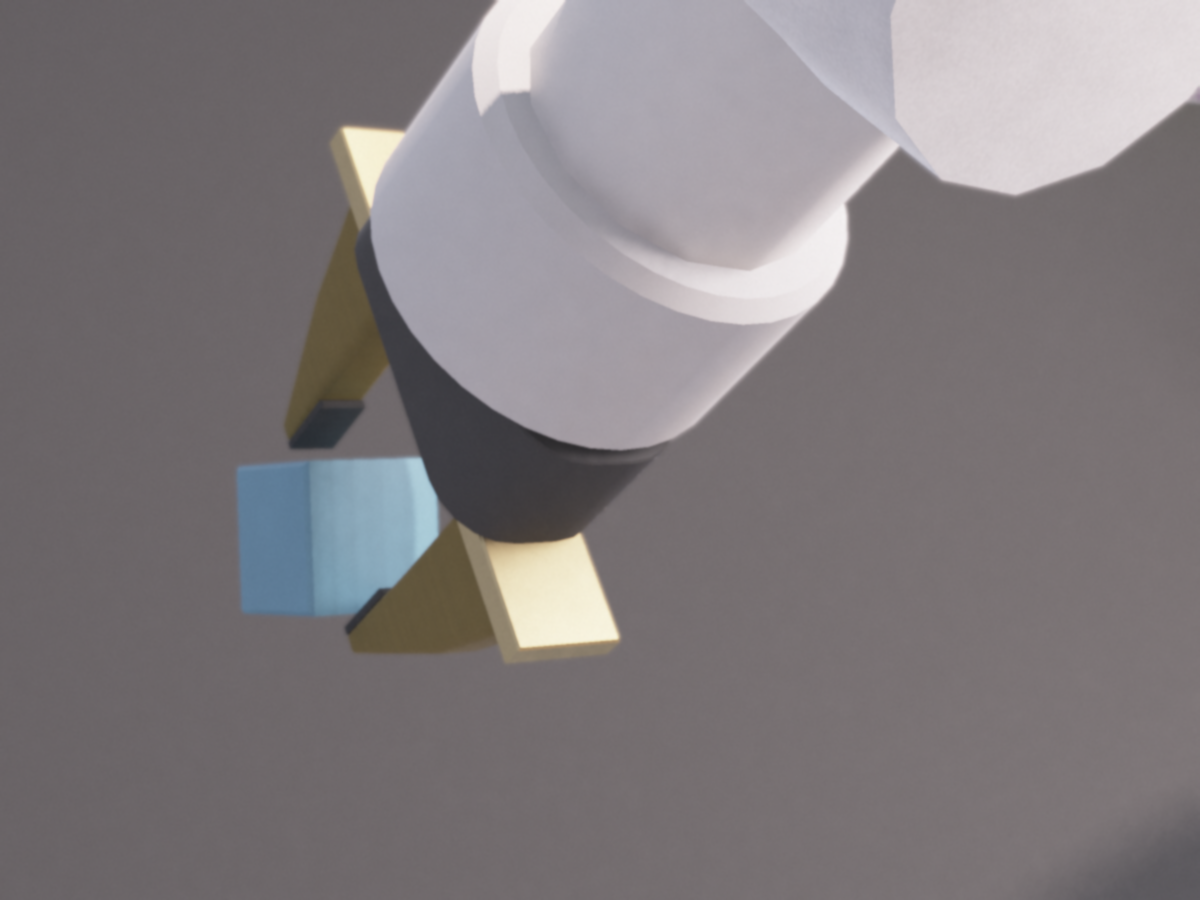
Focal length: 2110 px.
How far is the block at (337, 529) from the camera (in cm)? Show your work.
Actual span ≈ 3.2 cm
Edge pixels: (335, 460), (341, 614)
Span in the image = sqrt((341 - 335)^2 + (614 - 460)^2) = 154 px
Depth = focal length * actual span / span in the image = 2110 * 3.2 / 154 = 43.8 cm
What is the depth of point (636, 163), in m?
0.33
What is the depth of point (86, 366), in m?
0.80
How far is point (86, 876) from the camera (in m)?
0.63
